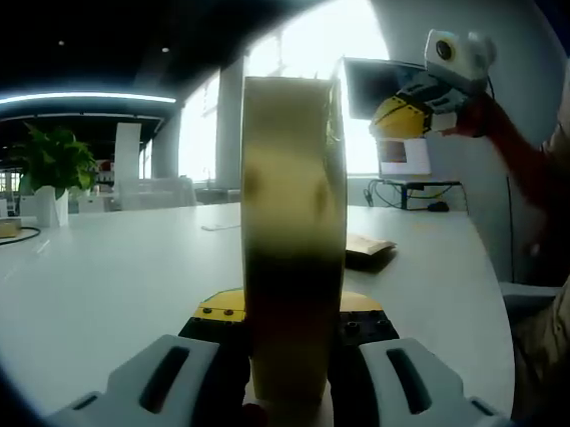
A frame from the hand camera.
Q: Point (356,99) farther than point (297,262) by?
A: Around 85.2 cm
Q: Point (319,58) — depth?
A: Around 179.6 cm
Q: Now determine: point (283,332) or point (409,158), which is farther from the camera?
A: Point (409,158)
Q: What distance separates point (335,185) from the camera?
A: Around 7.4 cm
